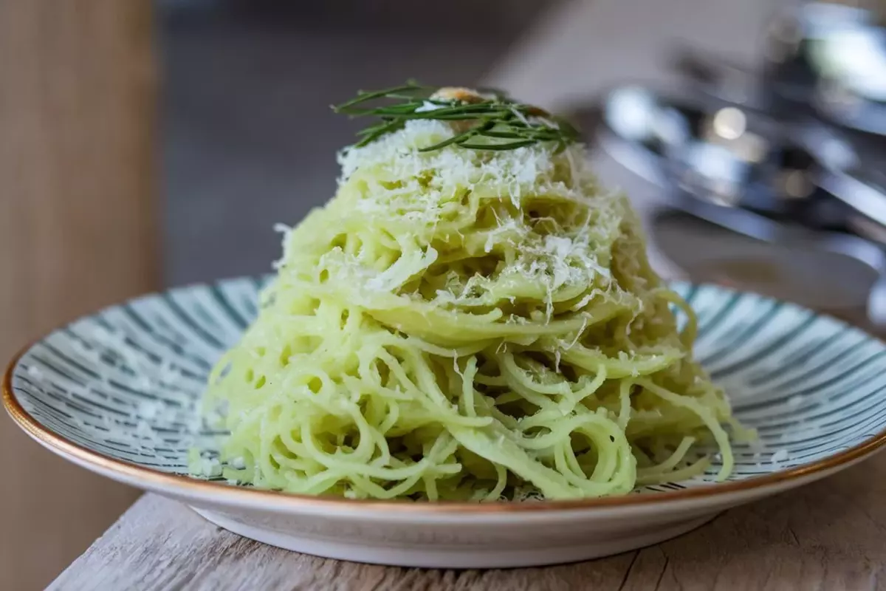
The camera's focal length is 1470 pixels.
Question: Find the depth of the green spaghetti.
Answer: 33.8cm.

Question: Are the camera and the rosemary sprig separated by more than 10cm? True or false?
Answer: True.

Question: I want to know how far the surface at (447, 400) is from the camera.
Answer: 33.7cm.

Question: What's the as-the-crow-flies distance from the surface at (310, 454) to the rosemary sprig at pixel (470, 109)?
Answer: 9.5cm.

Question: How far from the green spaghetti at pixel (465, 332) is the surface at (270, 355)?
Answer: 5.6cm.

Question: Give me the direct distance from the surface at (447, 400) to the surface at (357, 368).
Answer: 2.3cm.

